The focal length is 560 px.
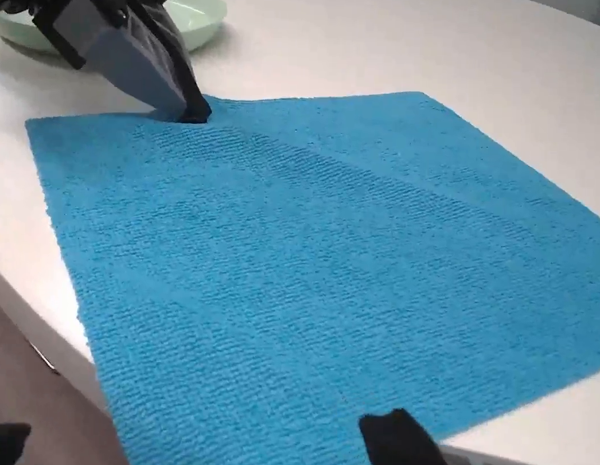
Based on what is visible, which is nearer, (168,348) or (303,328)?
(168,348)

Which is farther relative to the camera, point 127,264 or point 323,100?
point 323,100

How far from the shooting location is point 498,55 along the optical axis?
0.55 metres

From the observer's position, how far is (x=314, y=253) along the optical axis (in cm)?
23.7

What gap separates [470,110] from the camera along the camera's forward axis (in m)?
0.42

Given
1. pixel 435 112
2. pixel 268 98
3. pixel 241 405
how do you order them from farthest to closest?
pixel 435 112 → pixel 268 98 → pixel 241 405

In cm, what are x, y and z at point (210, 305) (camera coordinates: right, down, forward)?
(-3.1, 2.5, 19.8)

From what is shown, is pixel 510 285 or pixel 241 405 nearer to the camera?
pixel 241 405

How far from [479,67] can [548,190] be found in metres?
0.21

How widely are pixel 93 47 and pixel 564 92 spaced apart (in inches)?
16.15

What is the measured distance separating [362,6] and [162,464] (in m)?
0.55

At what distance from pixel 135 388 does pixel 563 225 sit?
0.24m

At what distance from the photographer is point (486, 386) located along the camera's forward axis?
0.647 ft

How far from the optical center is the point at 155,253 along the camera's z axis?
0.706ft

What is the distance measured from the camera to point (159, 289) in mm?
199

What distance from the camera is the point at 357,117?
1.181 ft

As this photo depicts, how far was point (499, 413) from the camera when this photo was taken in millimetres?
189

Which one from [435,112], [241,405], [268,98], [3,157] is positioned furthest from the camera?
[435,112]

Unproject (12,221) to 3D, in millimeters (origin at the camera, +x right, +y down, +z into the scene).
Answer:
(-115, -7, 212)

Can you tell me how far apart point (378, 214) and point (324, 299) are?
7.4 cm

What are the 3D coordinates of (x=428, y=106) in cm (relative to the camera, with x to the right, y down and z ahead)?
(8.9, -8.7, 40.2)

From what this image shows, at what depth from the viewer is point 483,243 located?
0.27m

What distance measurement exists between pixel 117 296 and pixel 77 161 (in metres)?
0.10
